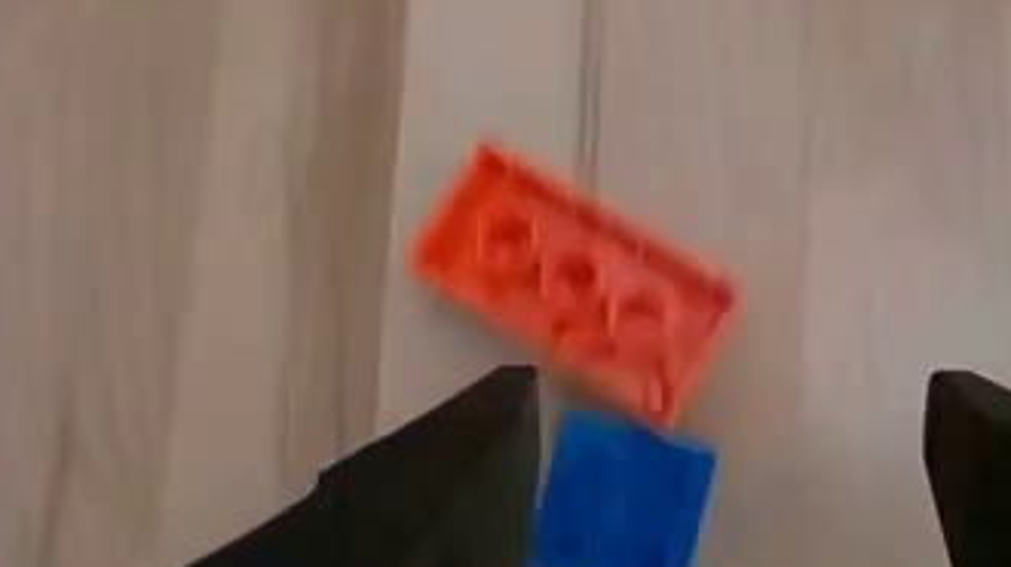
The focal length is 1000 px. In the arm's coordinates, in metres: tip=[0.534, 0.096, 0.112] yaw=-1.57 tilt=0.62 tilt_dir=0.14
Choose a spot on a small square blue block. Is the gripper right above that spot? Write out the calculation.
Small square blue block: at (626, 498)
Where the gripper would land: (757, 446)
Gap right in the image ≈ -0.026 m
Gap up in the image ≈ -0.011 m
Image right, in the arm's axes = (cos(yaw), sin(yaw)) = (cos(-1.57), sin(-1.57)) = (0.001, -1.000)
Image up, in the arm's axes = (-sin(yaw), cos(yaw)) = (1.000, 0.001)
Move = gap right × image right + gap up × image up = -0.026 × (0.001, -1.000) + (-0.011) × (1.000, 0.001) = (-0.011, 0.026) m
Goal = tip + move = (0.534, 0.096) + (-0.011, 0.026) = (0.523, 0.122) m
Distance to move = √((-0.011)² + 0.026²) = 0.028 m
Lined up (within 0.02 m)? 0.028 ≥ 0.02, so no
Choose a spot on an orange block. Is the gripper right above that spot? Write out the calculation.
Orange block: at (537, 258)
Where the gripper would land: (757, 446)
Gap right in the image ≈ -0.044 m
Gap up in the image ≈ 0.037 m
Image right, in the arm's axes = (cos(yaw), sin(yaw)) = (cos(-1.57), sin(-1.57)) = (0.001, -1.000)
Image up, in the arm's axes = (-sin(yaw), cos(yaw)) = (1.000, 0.001)
Move = gap right × image right + gap up × image up = -0.044 × (0.001, -1.000) + 0.037 × (1.000, 0.001) = (0.037, 0.044) m
Goal = tip + move = (0.534, 0.096) + (0.037, 0.044) = (0.571, 0.140) m
Distance to move = √(0.037² + 0.044²) = 0.057 m
Lined up (within 0.02 m)? 0.057 ≥ 0.02, so no
